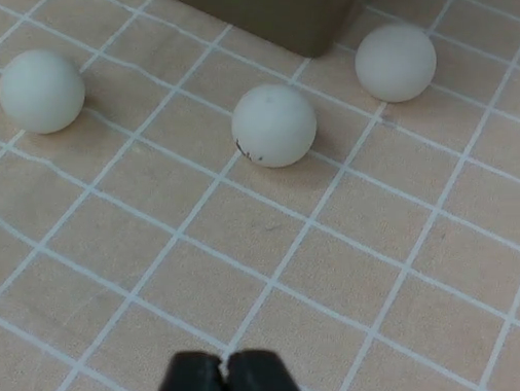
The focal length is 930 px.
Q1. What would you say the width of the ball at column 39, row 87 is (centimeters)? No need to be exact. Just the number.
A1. 4

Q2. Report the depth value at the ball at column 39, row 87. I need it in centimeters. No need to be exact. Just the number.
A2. 43

